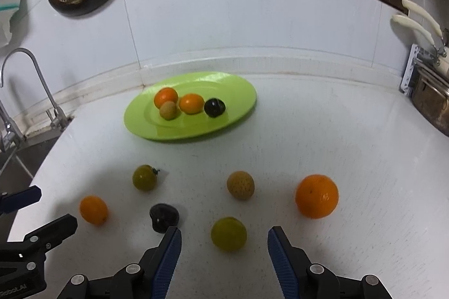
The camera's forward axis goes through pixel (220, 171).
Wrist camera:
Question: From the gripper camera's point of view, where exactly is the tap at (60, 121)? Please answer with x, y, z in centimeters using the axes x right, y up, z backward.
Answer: (-40.7, 13.8, -35.6)

